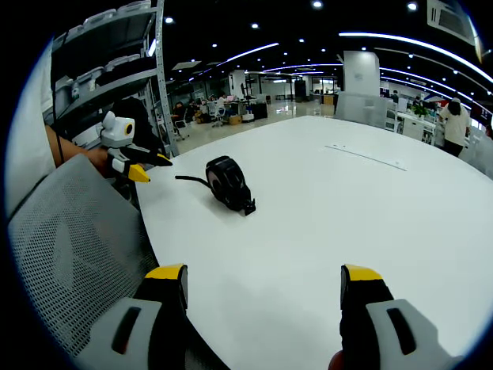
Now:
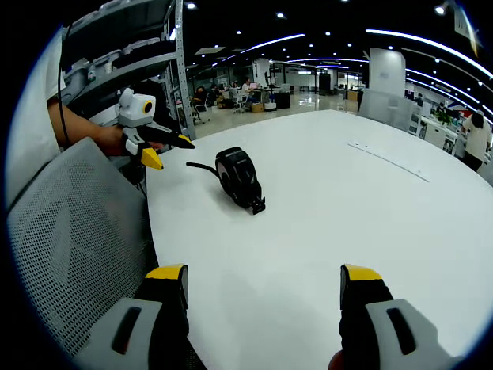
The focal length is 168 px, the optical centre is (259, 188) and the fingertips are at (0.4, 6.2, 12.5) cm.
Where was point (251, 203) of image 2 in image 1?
[242, 205]
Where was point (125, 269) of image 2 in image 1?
[126, 279]
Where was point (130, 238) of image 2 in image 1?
[128, 249]
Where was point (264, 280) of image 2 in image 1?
[261, 283]
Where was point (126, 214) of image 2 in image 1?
[122, 226]
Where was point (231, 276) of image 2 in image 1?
[229, 279]
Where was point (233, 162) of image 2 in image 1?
[223, 169]
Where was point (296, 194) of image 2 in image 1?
[283, 195]
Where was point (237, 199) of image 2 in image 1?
[229, 203]
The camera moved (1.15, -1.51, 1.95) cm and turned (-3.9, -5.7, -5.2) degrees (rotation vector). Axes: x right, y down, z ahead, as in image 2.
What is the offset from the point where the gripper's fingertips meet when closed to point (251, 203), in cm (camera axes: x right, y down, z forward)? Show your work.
Match in image 1: (242, 205)
Lens distortion: small
With the camera's turn undone = (242, 205) rotated by (3.9, 5.7, 5.2) degrees = (258, 193)
Disparity in y = 193 − 203 = -10 px
Pixels from centre = 193 − 188 = 5 px
Depth = (focal length × move down − pixels from centre × move ahead) ÷ disparity = (168 × (-1.51) − 5 × 1.95) ÷ (-10) = (-253.68 − 9.75) ÷ (-10) = -263.43 ÷ (-10) = 26.3 cm
Right of the camera = (x − centre x) × depth ÷ focal length = (251 − 259) × 26.3 ÷ 168 = -1.3 cm
Down from the camera = (y − centre y) × depth ÷ focal length = (203 − 188) × 26.3 ÷ 168 = 2.3 cm
Offset = (right, down, depth) − fingertips = (-1.3, 2.3, 26.3) − (0.4, 6.2, 12.5) = (-1.7, -3.9, 13.8) cm
Would closing now pinch that exact spot? no
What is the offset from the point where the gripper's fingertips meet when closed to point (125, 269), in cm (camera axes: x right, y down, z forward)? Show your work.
Match in image 1: (126, 279)
Lens distortion: too large to triangulate
Estimated depth ≈ 15.2 cm
Right of the camera ≈ -18.0 cm
Down from the camera ≈ 11.0 cm
Offset = (right, down, depth) − fingertips = (-18.0, 11.0, 15.2) − (0.4, 6.2, 12.5) = (-18.4, 4.8, 2.7) cm
Would closing now pinch that exact spot? no
